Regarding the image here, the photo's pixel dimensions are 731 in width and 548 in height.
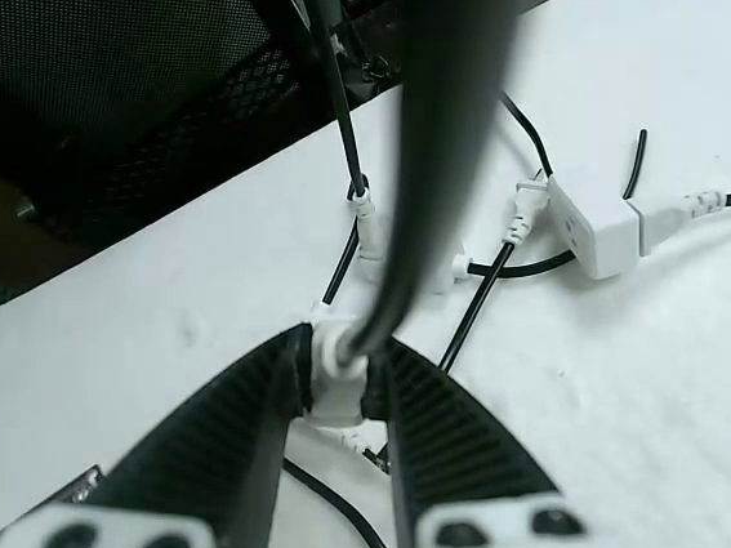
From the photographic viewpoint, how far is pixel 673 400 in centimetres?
22.5

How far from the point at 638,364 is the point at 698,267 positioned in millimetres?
50

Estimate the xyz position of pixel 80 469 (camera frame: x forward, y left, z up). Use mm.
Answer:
(329, 161, -110)

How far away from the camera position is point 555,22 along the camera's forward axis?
1.239 ft

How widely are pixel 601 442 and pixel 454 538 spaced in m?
0.172

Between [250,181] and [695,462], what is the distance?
315mm

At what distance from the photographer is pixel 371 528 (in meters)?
0.239

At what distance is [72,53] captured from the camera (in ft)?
1.770

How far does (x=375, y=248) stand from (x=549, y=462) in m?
0.126

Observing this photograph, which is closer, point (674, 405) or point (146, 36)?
point (674, 405)

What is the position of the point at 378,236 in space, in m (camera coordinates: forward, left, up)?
(0.294, -0.006, 0.019)

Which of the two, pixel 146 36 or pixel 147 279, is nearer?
pixel 147 279

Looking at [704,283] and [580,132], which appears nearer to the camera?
[704,283]

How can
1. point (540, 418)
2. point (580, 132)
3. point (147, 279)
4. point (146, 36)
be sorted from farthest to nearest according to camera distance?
point (146, 36)
point (147, 279)
point (580, 132)
point (540, 418)

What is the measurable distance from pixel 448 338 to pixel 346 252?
87mm

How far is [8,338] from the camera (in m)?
0.438

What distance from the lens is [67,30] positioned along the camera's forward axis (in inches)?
20.51

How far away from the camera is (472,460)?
9.3 cm

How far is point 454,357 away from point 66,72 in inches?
19.46

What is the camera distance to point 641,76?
32.2 cm

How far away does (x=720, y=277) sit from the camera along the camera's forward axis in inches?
9.59

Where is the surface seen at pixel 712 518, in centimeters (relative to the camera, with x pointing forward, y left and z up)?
(20.0, -11.4, -8.1)

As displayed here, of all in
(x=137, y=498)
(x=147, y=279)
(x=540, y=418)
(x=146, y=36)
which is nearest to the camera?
(x=137, y=498)
